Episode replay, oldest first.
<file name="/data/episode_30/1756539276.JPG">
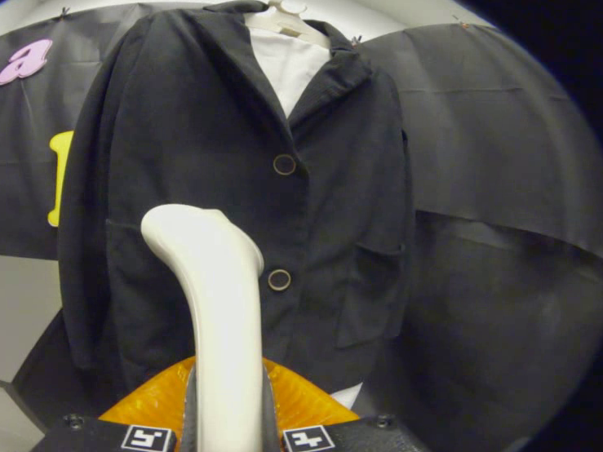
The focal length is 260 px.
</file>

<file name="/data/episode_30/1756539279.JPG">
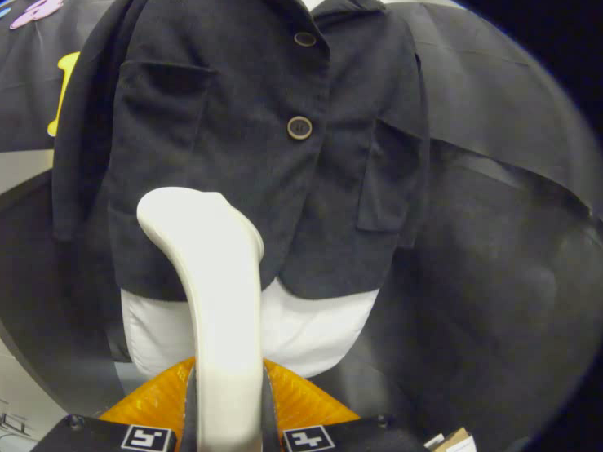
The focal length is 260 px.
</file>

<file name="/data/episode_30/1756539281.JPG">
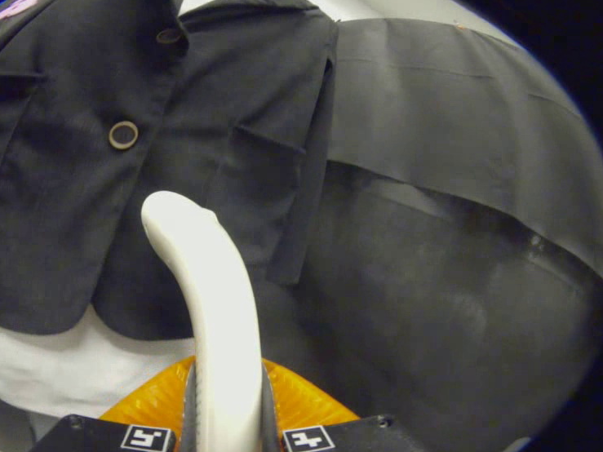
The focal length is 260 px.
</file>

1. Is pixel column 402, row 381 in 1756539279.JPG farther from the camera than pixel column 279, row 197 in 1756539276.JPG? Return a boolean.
True
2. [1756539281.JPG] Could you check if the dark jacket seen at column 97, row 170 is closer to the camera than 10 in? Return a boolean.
True
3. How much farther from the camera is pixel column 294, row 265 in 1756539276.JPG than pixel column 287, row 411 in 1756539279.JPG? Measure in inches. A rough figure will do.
6 in
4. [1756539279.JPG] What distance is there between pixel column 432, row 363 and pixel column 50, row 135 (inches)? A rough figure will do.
47 in
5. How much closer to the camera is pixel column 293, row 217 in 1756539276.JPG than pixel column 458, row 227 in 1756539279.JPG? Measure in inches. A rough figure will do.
11 in
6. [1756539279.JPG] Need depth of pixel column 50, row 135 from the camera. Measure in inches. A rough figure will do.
16 in
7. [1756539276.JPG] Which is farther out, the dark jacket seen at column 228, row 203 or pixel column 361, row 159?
Pixel column 361, row 159
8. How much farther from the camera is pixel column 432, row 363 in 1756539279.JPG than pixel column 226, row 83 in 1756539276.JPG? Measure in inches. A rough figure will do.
11 in
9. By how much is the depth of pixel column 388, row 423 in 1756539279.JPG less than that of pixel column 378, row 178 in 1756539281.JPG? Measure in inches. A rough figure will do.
16 in
